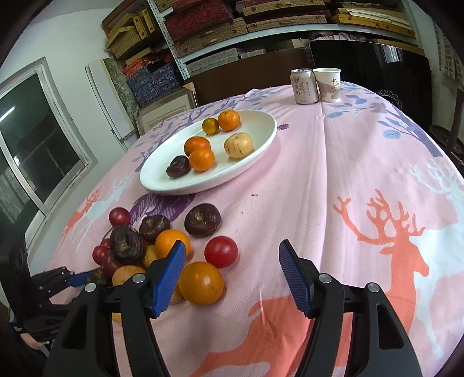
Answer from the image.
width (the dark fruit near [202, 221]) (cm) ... 4
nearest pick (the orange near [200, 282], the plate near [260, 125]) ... orange
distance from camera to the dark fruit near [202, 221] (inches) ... 7
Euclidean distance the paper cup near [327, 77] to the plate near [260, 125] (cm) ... 22
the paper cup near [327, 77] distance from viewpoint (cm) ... 30
